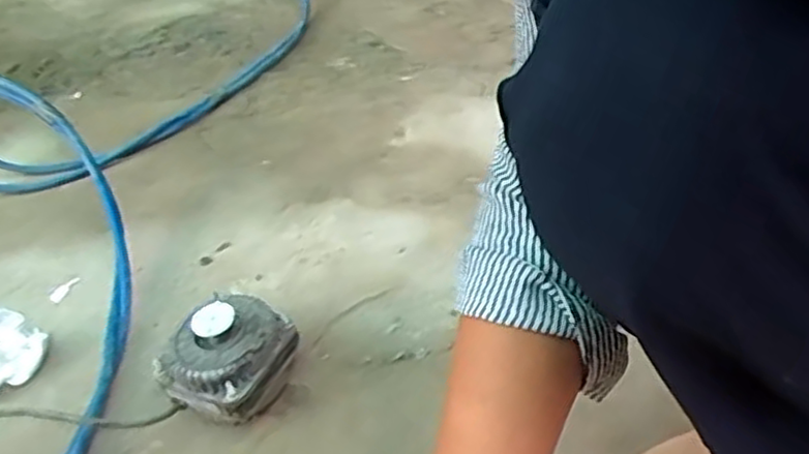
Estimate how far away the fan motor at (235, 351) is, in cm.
54.7
